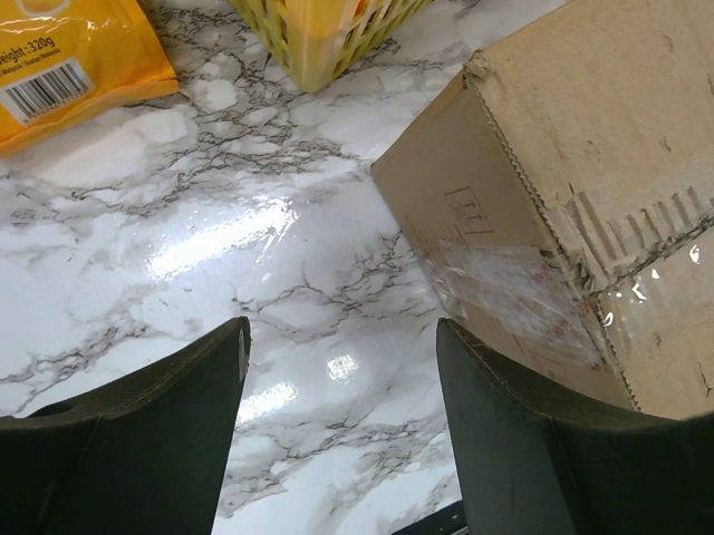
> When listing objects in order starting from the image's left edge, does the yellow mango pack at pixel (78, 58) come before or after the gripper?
before
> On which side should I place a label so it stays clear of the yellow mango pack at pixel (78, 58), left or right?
right
